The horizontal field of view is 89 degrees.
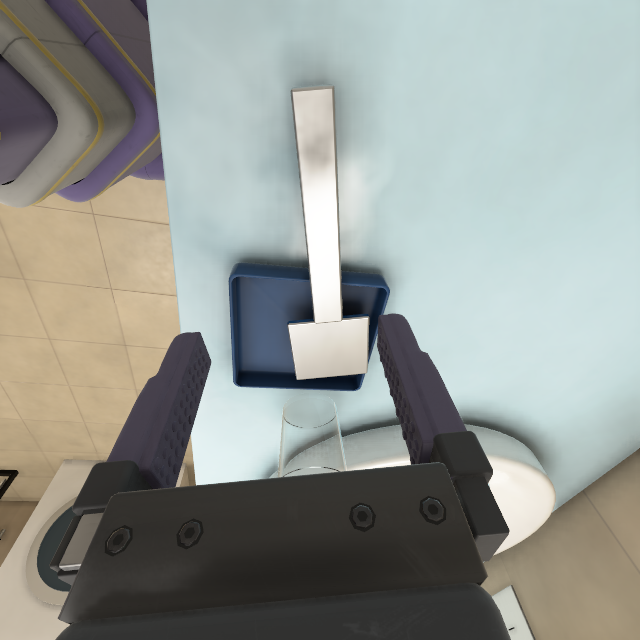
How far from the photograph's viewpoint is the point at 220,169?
0.726 feet

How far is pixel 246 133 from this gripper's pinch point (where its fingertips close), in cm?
15.6

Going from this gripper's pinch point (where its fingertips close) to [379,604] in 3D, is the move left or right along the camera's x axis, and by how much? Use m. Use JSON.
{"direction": "right", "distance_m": 0.020}

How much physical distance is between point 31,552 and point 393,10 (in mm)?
2384

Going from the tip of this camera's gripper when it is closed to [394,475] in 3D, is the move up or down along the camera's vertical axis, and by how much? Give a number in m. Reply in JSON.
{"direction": "down", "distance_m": 0.024}

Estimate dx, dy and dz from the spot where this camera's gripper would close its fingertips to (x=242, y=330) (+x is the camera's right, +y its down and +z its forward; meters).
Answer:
(-0.062, 0.002, 0.174)

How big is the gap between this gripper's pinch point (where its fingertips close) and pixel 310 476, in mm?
69

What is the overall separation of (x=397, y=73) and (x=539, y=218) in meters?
0.158

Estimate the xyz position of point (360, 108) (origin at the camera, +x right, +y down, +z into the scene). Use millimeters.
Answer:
(26, -134, 205)

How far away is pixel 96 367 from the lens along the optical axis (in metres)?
1.513

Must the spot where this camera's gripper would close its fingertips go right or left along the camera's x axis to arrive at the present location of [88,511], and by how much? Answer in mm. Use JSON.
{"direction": "left", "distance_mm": 40}

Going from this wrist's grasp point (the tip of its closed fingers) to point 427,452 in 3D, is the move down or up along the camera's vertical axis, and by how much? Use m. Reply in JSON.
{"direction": "down", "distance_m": 0.027}

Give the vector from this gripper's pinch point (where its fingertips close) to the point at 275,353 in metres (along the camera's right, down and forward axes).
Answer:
(-0.033, 0.026, 0.194)

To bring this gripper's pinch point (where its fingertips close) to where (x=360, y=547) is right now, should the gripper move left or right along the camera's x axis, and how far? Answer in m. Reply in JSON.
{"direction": "right", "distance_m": 0.018}

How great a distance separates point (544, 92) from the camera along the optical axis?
0.206 m

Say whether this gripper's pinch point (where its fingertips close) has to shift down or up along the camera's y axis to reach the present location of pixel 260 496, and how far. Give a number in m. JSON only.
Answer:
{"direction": "down", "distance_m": 0.027}

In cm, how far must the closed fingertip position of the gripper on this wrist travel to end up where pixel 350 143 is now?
15.6

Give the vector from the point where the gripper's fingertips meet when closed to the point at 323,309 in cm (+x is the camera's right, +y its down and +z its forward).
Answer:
(1.4, -1.6, 12.9)

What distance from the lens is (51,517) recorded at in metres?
1.690

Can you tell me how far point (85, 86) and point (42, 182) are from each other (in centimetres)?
13.6
